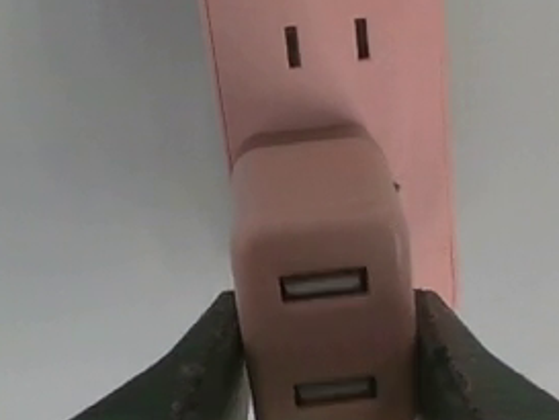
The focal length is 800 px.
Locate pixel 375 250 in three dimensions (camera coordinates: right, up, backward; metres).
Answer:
(0.014, -0.006, -0.119)

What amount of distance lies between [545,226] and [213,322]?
0.098 m

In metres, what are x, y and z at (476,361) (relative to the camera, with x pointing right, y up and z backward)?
(0.026, -0.020, -0.104)

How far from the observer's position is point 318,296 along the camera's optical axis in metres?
0.120

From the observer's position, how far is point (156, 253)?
18.8 centimetres

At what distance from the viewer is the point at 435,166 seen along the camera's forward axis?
0.157 m

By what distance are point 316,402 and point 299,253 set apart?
0.97 inches

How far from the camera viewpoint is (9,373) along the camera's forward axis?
200 millimetres

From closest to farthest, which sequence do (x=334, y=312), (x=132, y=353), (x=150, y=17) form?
(x=334, y=312), (x=150, y=17), (x=132, y=353)

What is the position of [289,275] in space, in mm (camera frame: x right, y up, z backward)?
(2, -10, -119)

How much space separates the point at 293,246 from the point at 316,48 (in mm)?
45

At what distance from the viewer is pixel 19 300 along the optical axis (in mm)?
192

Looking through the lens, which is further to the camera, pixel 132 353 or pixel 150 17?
pixel 132 353

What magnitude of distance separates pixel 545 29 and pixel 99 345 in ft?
0.418

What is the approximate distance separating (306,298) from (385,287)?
0.040 feet

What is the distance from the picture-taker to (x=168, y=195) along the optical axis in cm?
18.3

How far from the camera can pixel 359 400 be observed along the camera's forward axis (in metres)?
0.125

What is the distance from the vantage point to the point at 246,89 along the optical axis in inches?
5.86

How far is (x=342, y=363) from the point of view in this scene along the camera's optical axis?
0.122 metres

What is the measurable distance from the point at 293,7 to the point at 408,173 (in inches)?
1.55

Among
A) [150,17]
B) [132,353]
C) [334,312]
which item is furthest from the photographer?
[132,353]

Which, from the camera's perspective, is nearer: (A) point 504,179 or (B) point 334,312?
(B) point 334,312
